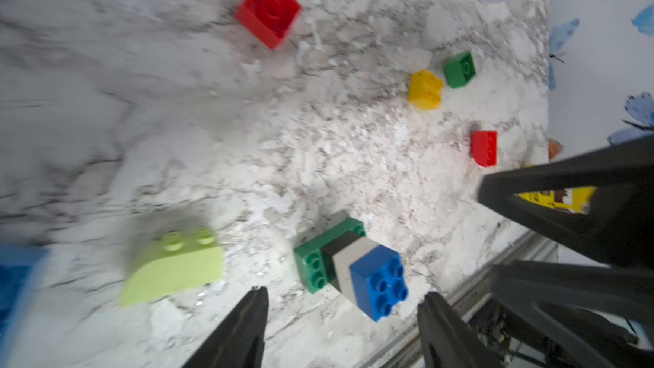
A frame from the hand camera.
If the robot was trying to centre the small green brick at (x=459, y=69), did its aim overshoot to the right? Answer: no
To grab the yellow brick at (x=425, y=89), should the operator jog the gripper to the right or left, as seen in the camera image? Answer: right
